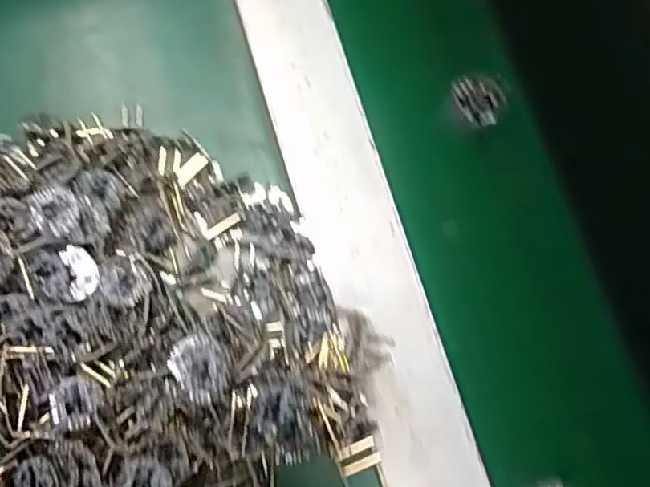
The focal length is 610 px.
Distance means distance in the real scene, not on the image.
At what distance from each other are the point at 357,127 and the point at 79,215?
0.152m

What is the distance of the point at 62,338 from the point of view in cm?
27.4

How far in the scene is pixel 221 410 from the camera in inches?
11.21

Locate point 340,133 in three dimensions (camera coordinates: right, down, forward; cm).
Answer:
(0.8, -6.0, 32.9)

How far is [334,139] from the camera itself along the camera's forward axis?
1.079 ft

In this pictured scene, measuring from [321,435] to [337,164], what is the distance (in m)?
0.137

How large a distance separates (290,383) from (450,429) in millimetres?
84

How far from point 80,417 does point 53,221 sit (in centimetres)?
9.1

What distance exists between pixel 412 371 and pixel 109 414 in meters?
0.148

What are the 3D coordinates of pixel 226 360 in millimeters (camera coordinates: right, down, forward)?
(-46, 54, 285)

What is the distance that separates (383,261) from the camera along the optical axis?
12.76 inches

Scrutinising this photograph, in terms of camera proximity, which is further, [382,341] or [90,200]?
[382,341]

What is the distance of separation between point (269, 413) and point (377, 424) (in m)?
0.055

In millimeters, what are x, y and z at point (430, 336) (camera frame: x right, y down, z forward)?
(51, 46, 322)

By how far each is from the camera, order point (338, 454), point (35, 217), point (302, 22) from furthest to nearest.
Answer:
1. point (302, 22)
2. point (338, 454)
3. point (35, 217)

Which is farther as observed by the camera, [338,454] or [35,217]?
[338,454]

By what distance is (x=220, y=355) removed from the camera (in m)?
0.284

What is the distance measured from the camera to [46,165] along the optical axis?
290 millimetres

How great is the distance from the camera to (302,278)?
1.025ft

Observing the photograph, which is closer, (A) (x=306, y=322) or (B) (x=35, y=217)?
(B) (x=35, y=217)

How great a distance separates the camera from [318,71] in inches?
13.10

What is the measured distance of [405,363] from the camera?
317 mm

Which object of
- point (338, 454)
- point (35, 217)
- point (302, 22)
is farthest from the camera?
point (302, 22)
